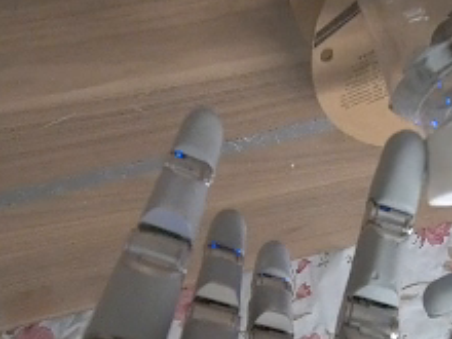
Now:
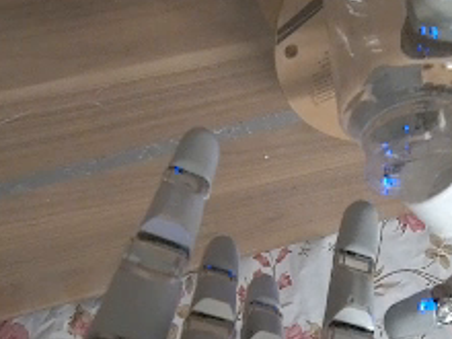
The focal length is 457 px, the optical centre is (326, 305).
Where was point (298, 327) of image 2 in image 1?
[317, 337]
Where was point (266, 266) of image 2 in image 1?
[286, 275]
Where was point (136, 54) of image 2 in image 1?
[177, 61]
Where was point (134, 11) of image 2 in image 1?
[179, 20]
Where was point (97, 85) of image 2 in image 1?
[139, 90]
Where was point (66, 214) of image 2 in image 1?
[100, 218]
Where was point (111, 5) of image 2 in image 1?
[158, 14]
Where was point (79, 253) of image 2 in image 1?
[108, 257]
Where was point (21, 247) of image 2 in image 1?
[54, 249]
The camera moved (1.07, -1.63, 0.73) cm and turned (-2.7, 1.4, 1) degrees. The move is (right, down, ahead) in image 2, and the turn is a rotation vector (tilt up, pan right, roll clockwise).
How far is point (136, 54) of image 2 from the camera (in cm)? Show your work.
In image 1: (177, 61)
Lens distortion: small, but non-square pixels can throw off triangulation
Depth by eye ≈ 29.1 cm
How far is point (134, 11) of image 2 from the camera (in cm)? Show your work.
In image 1: (179, 20)
Lens distortion: small, but non-square pixels can throw off triangulation
Depth by eye ≈ 26.6 cm
